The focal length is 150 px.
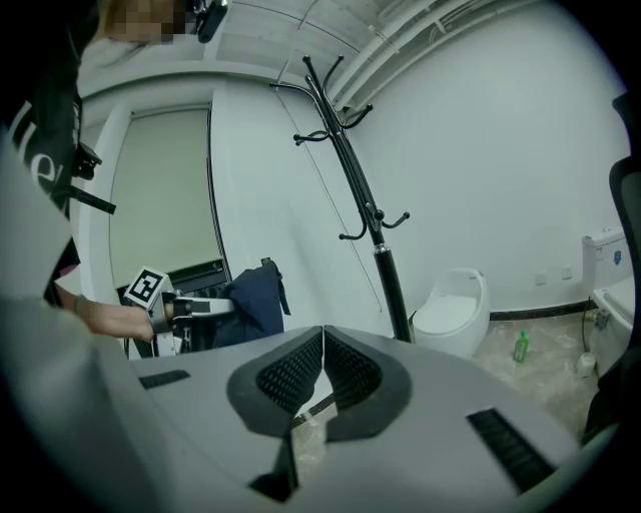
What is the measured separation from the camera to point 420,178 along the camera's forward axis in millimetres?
1181

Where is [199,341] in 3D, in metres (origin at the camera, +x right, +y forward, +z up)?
(-0.212, 0.201, -0.153)

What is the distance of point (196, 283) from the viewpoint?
0.828 m

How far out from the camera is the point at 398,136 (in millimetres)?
1208

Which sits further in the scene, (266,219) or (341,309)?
(341,309)

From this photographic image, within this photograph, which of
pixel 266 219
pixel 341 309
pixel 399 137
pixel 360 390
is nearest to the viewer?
pixel 360 390

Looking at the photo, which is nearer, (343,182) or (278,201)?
(278,201)

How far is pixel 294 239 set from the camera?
0.933 meters

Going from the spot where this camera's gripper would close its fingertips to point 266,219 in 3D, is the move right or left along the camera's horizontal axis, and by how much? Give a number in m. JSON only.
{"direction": "left", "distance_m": 0.316}

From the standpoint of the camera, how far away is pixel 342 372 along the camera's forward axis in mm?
80

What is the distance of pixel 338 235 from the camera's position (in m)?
1.112

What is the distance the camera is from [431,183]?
1116mm

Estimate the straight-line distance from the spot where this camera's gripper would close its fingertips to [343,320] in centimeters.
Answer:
100.1

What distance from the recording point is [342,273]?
1071 mm

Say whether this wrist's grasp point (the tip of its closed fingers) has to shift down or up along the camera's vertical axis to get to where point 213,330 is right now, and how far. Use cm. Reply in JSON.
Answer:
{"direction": "down", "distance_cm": 8.2}

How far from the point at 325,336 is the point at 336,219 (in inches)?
42.69

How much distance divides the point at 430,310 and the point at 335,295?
2.250 feet

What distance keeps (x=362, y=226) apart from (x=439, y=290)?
0.823 metres

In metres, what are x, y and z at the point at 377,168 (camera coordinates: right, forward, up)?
(0.628, 1.512, 0.958)

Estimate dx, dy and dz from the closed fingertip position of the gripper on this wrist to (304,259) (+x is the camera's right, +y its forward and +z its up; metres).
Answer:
(-0.094, 0.839, 0.022)

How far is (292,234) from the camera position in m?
0.932

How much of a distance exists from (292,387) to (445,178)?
1.600 m

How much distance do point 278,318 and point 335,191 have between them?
44.76 inches

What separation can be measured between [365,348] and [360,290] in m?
1.118

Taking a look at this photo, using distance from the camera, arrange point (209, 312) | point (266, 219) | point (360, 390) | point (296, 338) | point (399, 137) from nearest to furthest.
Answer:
1. point (360, 390)
2. point (296, 338)
3. point (209, 312)
4. point (266, 219)
5. point (399, 137)

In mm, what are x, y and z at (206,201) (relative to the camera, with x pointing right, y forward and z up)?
(-787, 868, 360)

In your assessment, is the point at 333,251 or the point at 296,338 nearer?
the point at 296,338
